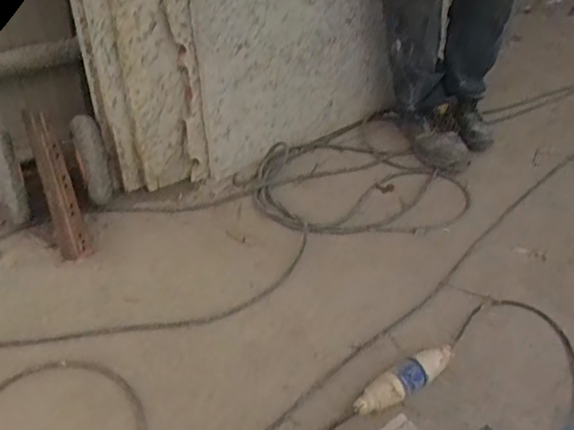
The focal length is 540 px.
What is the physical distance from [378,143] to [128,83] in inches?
25.95

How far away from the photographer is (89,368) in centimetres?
86.5

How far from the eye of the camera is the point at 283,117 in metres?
1.33

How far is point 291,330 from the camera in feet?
3.10

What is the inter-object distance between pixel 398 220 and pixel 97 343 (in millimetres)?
667

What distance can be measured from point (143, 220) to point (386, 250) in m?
0.53

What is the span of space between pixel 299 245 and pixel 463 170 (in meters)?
0.52

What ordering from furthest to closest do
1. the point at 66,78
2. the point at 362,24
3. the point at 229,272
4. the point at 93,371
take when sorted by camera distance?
the point at 362,24
the point at 66,78
the point at 229,272
the point at 93,371

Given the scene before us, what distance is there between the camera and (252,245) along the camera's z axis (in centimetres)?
111.2

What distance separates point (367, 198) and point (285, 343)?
449 millimetres

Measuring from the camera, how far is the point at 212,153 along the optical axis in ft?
4.08

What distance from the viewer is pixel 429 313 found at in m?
0.99

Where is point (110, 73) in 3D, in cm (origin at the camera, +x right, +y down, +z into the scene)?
(-35.0, -28.1, 106.6)

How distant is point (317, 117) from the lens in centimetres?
141.6

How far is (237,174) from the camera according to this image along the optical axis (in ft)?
4.20

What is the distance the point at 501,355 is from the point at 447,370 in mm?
138

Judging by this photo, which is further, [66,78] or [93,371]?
[66,78]

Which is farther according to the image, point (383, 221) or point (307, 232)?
point (383, 221)

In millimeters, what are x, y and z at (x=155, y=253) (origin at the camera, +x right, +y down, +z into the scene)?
(-259, 77, 1057)

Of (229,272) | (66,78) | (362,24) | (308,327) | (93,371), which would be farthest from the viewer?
(362,24)

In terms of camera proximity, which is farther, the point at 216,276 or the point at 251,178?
the point at 251,178

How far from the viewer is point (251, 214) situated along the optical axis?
1160 mm

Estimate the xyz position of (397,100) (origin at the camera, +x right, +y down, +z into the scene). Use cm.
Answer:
(30.1, -31.2, 146.3)
